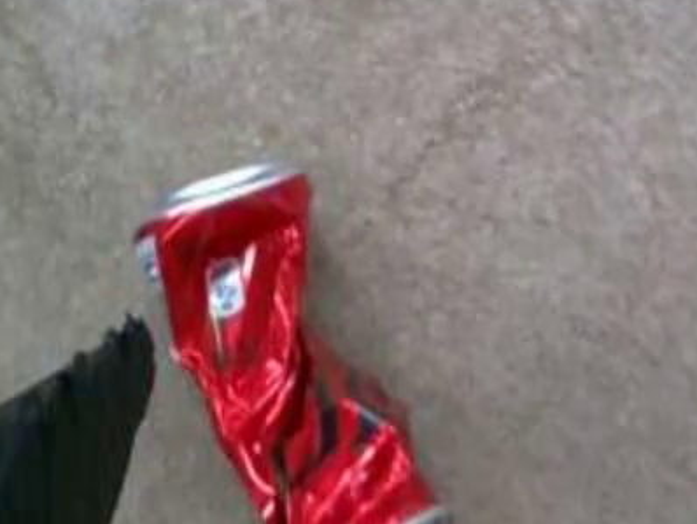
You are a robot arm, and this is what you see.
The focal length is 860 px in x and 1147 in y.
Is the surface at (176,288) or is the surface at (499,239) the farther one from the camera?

the surface at (499,239)

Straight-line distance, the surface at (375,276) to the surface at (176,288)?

7.1 cm

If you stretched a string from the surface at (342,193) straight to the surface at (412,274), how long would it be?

3.4 cm

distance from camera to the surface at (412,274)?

29.4 cm

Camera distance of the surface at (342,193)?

30.6 cm

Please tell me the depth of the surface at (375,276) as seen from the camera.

29.5 cm

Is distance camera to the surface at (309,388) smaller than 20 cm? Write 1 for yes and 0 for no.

0

